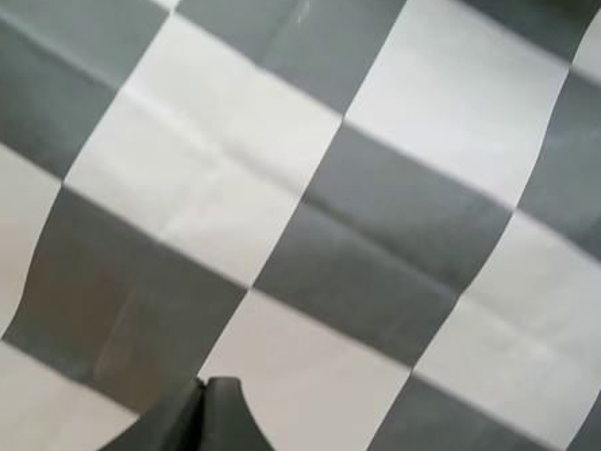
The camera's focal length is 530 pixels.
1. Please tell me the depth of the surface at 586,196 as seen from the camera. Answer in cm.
The distance between the lens and the surface at 586,196 is 44.8 cm.
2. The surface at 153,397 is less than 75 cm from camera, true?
yes
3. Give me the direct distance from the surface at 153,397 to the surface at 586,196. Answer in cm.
A straight line from the surface at 153,397 to the surface at 586,196 would be 39.5 cm long.
